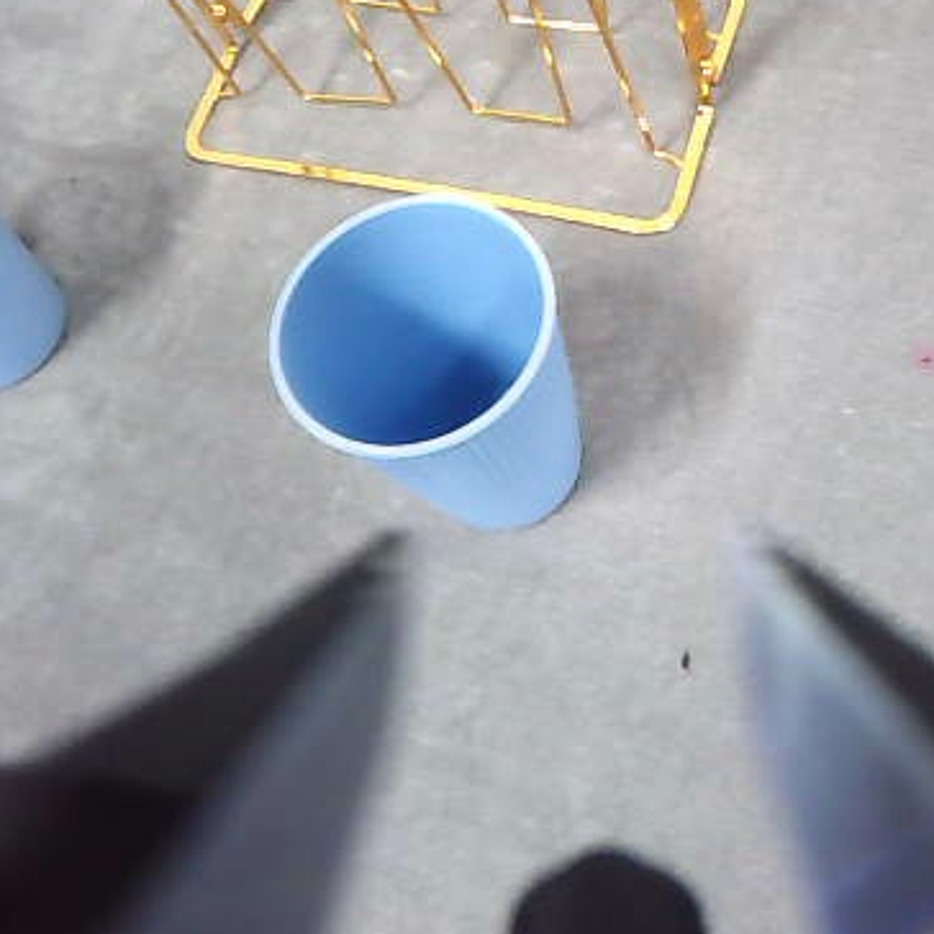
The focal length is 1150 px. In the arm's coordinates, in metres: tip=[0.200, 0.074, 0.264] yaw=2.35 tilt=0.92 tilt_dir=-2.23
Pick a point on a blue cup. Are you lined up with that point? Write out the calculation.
Blue cup: pixel (414, 334)
Going straight down, the gripper lands at: (741, 879)
Error right in the image ≈ -0.097 m
Error up in the image ≈ 0.162 m
Image right, in the arm's axes = (cos(yaw), sin(yaw)) = (cos(2.35), sin(2.35)) = (-0.703, 0.711)
Image up, in the arm's axes = (-sin(yaw), cos(yaw)) = (-0.711, -0.703)
Move = error right * image right + error up * image up = -0.097 * (-0.703, 0.711) + 0.162 * (-0.711, -0.703) = (-0.047, -0.183) m
Goal = tip + move = (0.200, 0.074) + (-0.047, -0.183) = (0.153, -0.109) m
Distance to move = sqrt((-0.047)^2 + (-0.183)^2) = 0.189 m
Lined up (within 0.02 m)? 0.189 >= 0.02, so no
